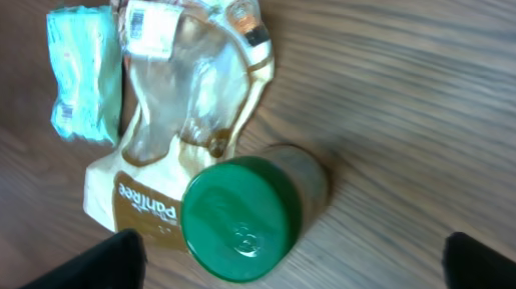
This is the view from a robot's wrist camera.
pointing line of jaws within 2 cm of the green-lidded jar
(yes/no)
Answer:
no
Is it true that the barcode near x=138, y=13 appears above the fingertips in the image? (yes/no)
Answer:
Yes.
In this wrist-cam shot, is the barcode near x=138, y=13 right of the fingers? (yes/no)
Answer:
no
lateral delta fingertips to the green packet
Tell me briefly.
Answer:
Best guess: 18.6 cm to the left.
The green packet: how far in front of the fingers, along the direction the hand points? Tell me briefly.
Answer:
The green packet: 20.4 cm.
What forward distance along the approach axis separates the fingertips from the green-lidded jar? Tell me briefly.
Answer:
Still 6.2 cm.
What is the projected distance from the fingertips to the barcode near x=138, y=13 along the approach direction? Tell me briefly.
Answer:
I'd say 18.6 cm.
